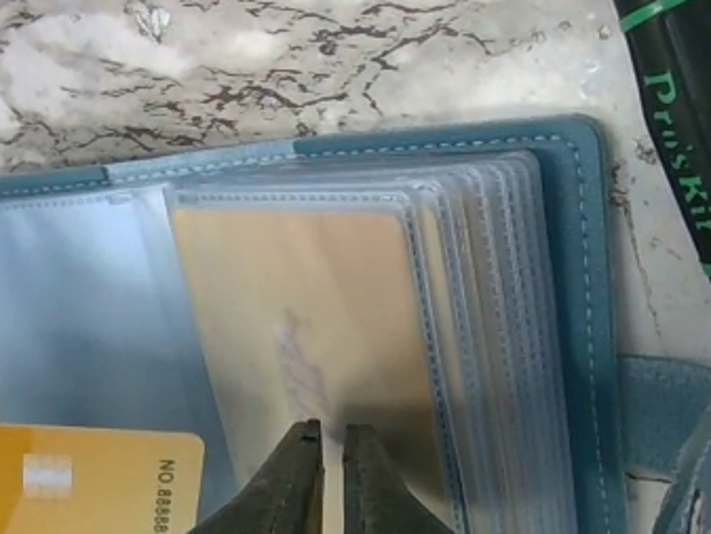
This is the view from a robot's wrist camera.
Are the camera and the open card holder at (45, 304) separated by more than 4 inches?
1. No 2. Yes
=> 2
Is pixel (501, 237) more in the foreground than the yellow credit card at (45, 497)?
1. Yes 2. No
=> 1
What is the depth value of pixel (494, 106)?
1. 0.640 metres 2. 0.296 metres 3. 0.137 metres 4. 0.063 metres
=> 3
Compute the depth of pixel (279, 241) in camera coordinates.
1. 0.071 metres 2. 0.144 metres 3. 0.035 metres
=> 2
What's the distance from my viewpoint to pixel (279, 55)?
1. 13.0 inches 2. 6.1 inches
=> 2
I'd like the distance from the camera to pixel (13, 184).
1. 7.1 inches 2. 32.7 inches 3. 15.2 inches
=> 1
